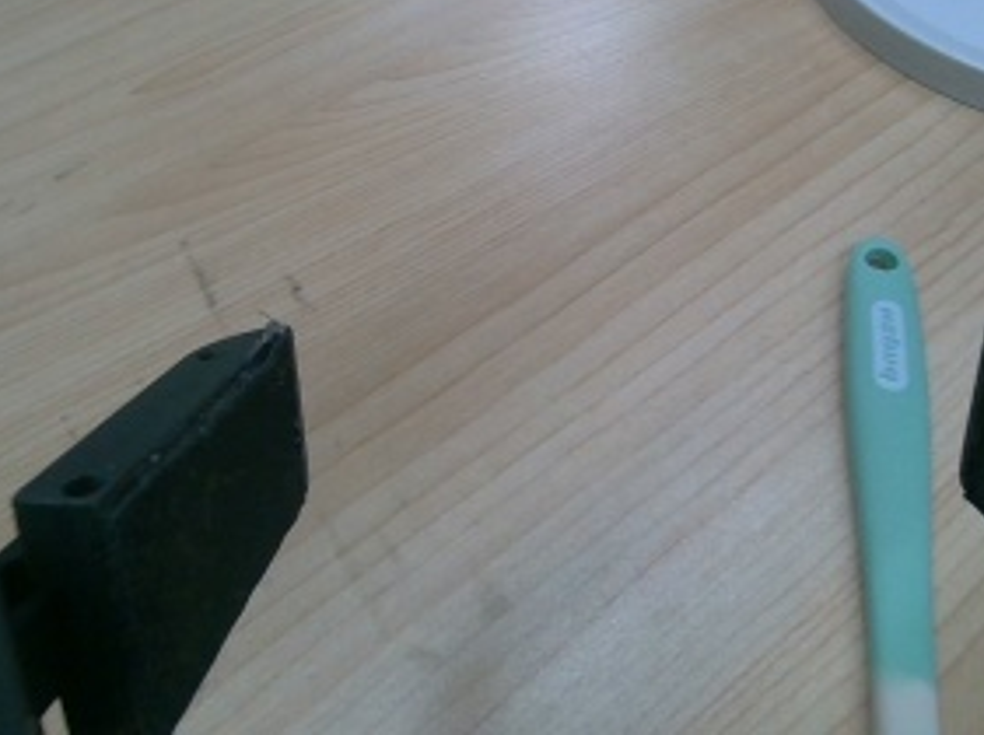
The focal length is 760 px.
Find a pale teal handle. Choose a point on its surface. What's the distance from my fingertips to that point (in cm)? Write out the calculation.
Where the fingertips would meet: pixel (615, 366), depth ≈ 11.4 cm
Pale teal handle: pixel (887, 404), depth ≈ 16.7 cm
Forward = object depth - fingertip depth = 16.7 - 11.4 = 5.3 cm
Right of the fingertips ≈ 6.5 cm
Down from the fingertips ≈ 1.2 cm
Distance = √(forward² + right² + down²) = √(5.3² + 6.5² + 1.2²) = 8.5 cm
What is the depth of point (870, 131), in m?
0.224
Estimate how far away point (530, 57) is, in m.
0.258
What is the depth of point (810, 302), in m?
0.191
